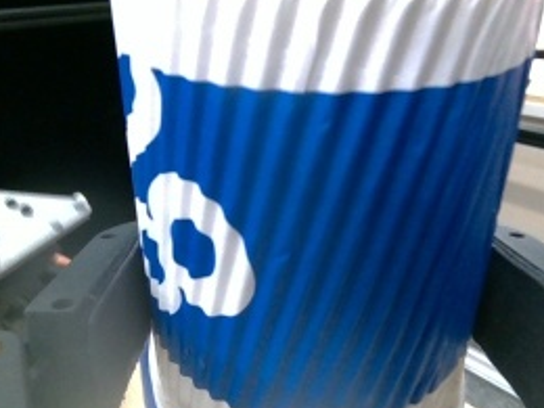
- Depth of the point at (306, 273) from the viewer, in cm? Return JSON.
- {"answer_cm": 5.9}
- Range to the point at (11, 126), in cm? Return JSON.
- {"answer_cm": 94.4}
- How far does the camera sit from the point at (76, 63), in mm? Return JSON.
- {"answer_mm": 1002}
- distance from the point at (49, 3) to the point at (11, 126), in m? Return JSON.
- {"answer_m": 0.266}
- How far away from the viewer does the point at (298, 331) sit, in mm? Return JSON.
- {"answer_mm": 63}
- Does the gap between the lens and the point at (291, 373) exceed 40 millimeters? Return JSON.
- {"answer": true}
